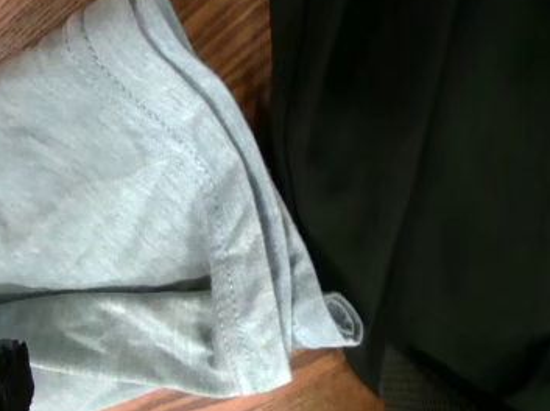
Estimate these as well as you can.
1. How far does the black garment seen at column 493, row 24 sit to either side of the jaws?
Right by 0.084 m.
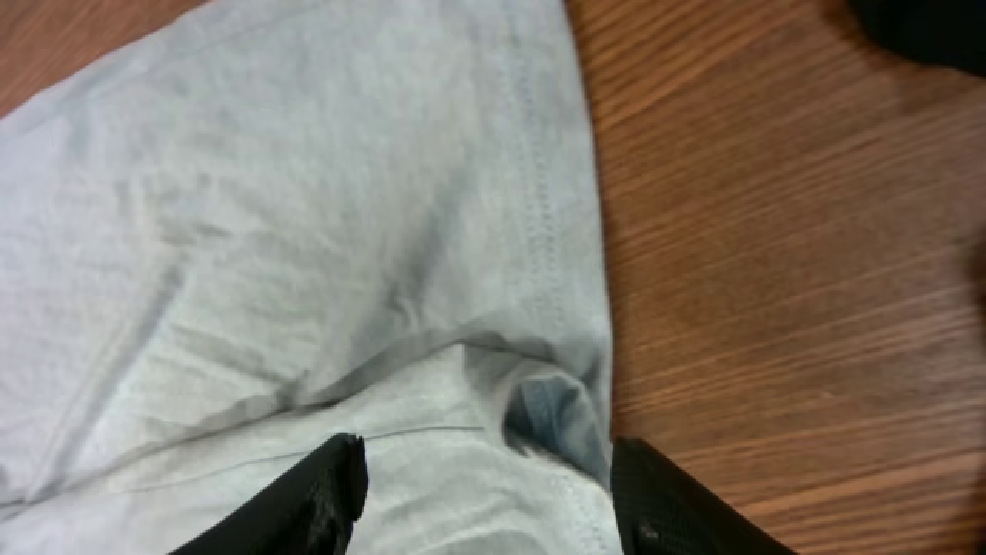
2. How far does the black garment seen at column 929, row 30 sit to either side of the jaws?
Right by 0.101 m.
